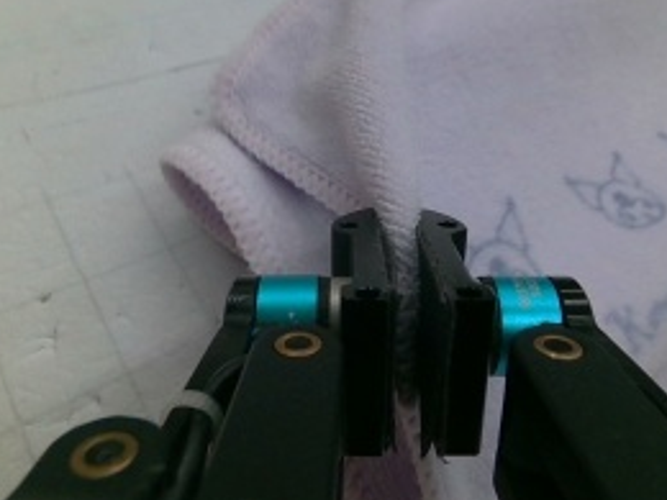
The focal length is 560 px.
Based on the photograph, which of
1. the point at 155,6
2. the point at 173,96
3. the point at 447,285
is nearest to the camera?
the point at 447,285

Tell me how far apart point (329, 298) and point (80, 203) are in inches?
3.09

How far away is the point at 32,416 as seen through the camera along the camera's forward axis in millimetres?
104

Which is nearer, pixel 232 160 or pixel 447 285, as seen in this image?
pixel 447 285

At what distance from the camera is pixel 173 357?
4.55 inches

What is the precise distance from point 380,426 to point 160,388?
0.051 meters

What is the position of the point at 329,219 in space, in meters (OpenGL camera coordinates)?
(-0.001, 0.007, -0.119)

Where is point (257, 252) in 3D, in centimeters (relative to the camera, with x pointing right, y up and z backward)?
(-1.4, 0.0, -10.2)

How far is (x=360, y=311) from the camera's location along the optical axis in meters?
0.078

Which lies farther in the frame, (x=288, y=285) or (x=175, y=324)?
(x=175, y=324)

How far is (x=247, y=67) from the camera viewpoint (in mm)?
136

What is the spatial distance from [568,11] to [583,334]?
157 mm

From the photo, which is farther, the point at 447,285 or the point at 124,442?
the point at 447,285

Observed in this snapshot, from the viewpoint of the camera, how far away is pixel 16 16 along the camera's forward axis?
6.35 inches

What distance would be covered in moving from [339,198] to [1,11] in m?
0.125

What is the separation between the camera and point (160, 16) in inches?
6.90

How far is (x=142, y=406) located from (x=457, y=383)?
63 millimetres

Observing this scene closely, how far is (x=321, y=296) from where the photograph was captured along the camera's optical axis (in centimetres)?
8.3

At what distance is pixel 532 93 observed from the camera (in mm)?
174

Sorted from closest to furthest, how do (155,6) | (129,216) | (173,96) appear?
(129,216) → (173,96) → (155,6)

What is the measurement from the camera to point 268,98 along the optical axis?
0.129 metres

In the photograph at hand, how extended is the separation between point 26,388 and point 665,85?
21.4cm

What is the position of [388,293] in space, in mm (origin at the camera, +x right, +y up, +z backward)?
(8, -6, -78)
